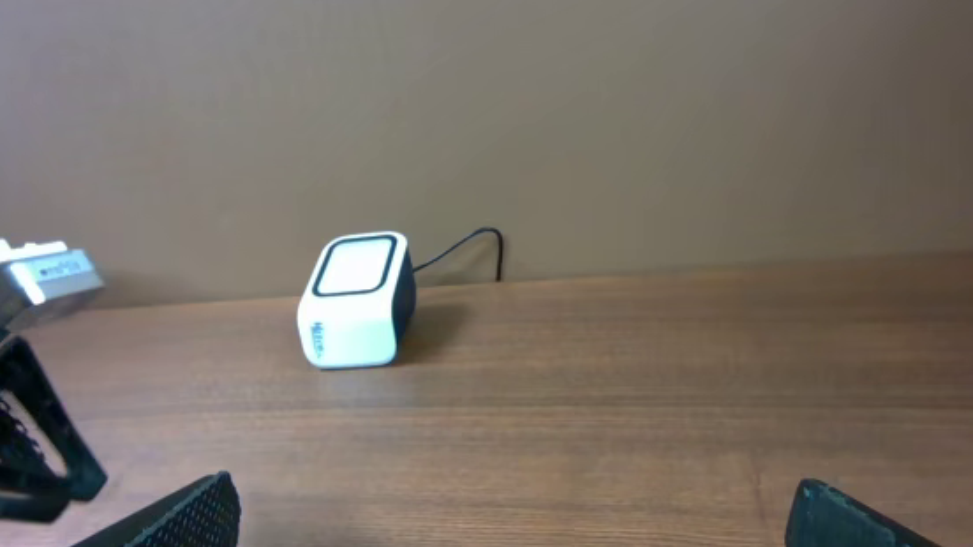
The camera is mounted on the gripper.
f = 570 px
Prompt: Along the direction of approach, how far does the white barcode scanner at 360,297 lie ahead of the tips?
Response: 0.385 m.

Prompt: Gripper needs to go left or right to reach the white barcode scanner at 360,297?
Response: Left.

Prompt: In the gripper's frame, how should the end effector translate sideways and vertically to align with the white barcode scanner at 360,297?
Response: 0.137 m left, then 0.140 m down.

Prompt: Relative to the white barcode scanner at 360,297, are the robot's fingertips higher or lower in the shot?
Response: Lower.

